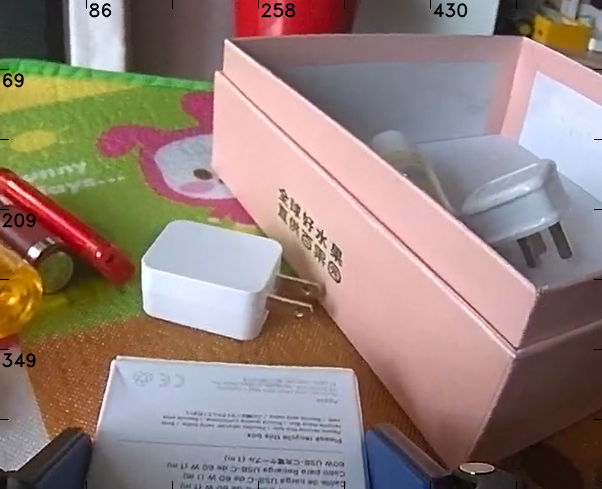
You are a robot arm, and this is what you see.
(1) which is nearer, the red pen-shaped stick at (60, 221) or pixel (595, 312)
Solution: Pixel (595, 312)
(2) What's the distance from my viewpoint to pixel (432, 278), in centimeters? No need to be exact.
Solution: 18 cm
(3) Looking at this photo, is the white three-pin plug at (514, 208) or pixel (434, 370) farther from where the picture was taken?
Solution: The white three-pin plug at (514, 208)
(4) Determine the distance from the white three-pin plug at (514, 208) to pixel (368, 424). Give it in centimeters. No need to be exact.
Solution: 12 cm
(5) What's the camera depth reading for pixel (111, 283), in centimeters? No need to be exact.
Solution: 24 cm
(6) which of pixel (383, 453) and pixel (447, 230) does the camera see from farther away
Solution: Pixel (447, 230)
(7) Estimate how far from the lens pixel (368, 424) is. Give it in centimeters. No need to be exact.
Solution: 20 cm
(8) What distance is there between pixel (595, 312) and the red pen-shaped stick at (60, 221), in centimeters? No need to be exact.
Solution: 19 cm
